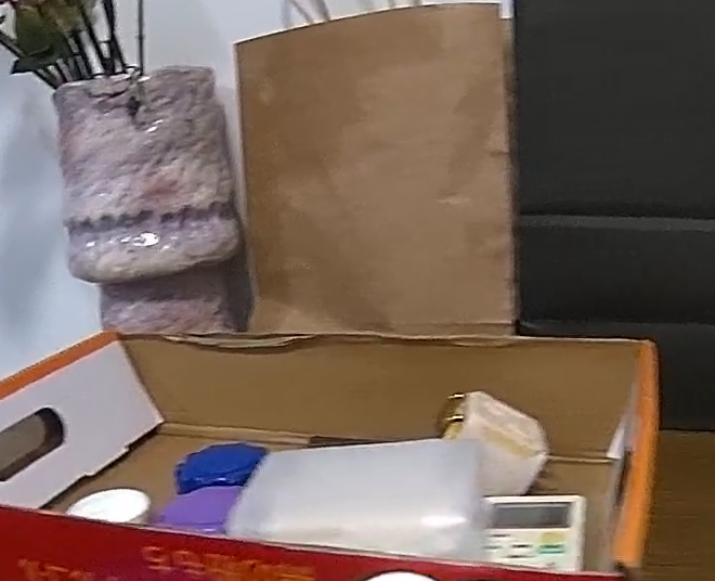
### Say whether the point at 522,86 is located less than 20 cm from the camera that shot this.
No

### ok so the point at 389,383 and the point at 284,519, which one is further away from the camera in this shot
point at 389,383

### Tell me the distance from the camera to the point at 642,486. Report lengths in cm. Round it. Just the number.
23

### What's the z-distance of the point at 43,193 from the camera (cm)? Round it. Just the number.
73

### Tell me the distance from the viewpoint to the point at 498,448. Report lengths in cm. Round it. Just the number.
37

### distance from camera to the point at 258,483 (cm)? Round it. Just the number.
29

